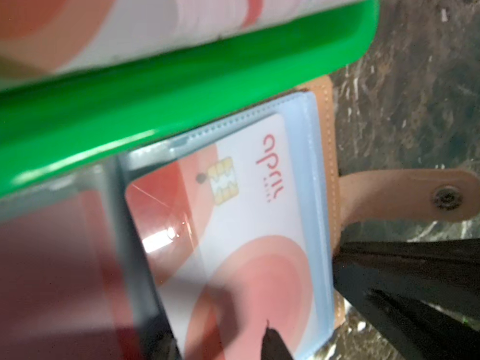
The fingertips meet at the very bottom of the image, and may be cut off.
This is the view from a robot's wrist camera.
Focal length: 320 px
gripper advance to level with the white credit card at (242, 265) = 0.014m
